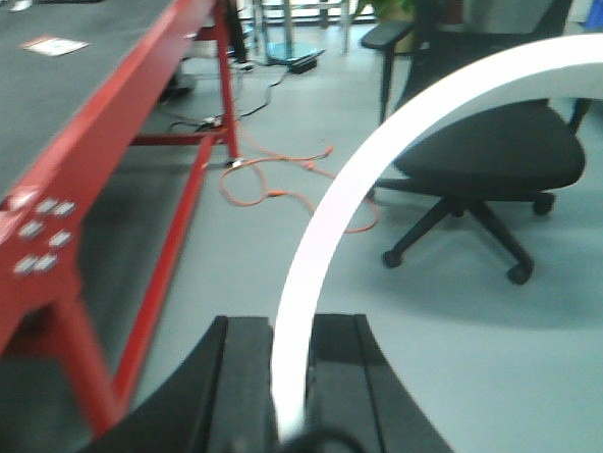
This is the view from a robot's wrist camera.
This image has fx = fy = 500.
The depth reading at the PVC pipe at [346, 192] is 0.1 m.
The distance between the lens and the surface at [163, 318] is 1.5 m.
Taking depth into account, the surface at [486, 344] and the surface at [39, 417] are 1.2 m apart.
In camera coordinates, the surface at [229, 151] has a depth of 2.2 m.
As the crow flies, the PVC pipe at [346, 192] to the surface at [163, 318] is 1.5 m.
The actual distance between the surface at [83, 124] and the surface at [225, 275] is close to 1.0 m.
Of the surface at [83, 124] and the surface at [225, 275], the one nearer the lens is the surface at [83, 124].
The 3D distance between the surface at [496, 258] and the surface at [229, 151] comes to 1.2 m.
